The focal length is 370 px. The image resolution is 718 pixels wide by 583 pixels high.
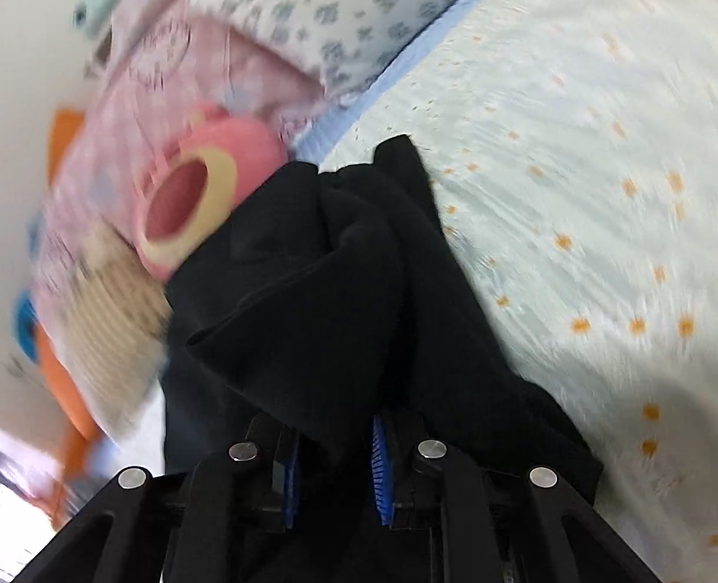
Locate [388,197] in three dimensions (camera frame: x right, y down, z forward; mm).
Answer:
(14, -45, 168)

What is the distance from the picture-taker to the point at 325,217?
7.20 inches

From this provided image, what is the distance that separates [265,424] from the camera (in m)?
0.09

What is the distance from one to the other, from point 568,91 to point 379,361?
0.15m

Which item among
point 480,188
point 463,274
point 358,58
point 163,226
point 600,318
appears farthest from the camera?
point 163,226

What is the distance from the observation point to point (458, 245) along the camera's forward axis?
0.15 m

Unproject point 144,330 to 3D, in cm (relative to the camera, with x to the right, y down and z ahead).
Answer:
(-38.5, 7.1, 57.0)

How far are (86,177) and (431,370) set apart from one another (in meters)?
0.88

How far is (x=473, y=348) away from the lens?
4.27 inches

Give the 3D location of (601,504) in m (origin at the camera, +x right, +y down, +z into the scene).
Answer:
(0.063, 0.054, 0.065)

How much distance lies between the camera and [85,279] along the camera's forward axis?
59.7 centimetres

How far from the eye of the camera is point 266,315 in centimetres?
10.0

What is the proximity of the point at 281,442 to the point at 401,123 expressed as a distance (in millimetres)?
286

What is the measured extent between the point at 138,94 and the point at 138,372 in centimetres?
58.1

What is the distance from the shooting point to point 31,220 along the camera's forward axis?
88.5 cm

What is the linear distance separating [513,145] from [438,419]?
12.6 cm

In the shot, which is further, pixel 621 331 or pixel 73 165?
pixel 73 165

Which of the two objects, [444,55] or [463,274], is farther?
[444,55]

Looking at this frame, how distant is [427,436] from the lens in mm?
87

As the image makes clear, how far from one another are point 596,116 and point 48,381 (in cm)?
149.6

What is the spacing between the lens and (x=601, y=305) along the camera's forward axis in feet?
0.30

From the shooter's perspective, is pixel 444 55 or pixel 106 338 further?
pixel 106 338

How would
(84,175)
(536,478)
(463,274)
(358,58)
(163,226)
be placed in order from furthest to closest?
(84,175) → (163,226) → (358,58) → (463,274) → (536,478)
